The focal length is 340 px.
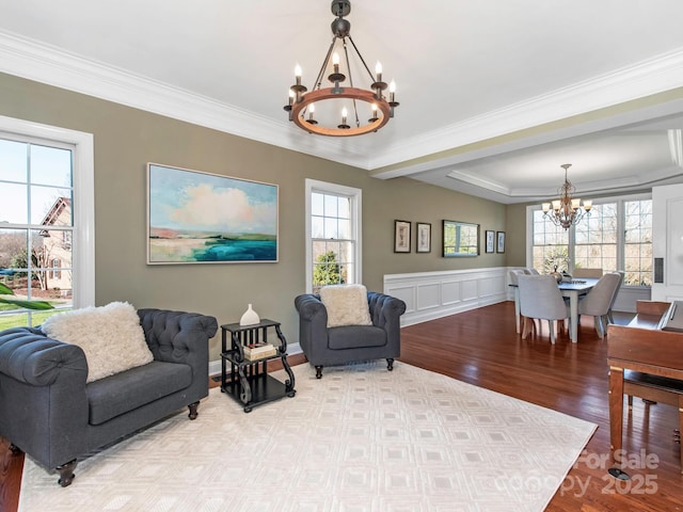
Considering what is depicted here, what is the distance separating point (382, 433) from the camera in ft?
7.56

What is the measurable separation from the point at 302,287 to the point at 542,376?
2.74 m

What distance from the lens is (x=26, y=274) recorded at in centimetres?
256

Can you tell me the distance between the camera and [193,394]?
2.44m

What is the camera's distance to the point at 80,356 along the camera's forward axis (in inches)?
73.1

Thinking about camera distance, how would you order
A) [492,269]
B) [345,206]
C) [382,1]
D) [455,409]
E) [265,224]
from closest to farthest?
[382,1] → [455,409] → [265,224] → [345,206] → [492,269]

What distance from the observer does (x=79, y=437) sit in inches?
71.6

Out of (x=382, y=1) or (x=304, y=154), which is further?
(x=304, y=154)

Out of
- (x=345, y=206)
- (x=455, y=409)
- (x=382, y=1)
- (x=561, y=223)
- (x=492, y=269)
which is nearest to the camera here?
(x=382, y=1)

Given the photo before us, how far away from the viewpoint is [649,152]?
15.8ft

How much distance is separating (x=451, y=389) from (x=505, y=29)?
2.80 m

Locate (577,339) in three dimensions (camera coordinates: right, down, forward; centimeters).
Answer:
(332, 118, 478)

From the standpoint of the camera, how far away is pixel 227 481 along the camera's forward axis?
183cm

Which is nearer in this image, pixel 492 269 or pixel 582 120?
pixel 582 120

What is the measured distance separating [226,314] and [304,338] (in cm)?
85

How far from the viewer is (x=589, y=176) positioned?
6.33 metres

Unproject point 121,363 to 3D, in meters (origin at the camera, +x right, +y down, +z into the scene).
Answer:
(-1.47, 0.71, 2.26)

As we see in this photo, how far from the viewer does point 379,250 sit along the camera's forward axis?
205 inches

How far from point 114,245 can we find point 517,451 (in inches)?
132

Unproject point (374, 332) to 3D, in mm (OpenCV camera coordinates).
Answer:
(329, 771, 3434)

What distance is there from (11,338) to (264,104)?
8.72ft

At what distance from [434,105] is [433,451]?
297cm

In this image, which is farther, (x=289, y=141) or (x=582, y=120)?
(x=289, y=141)
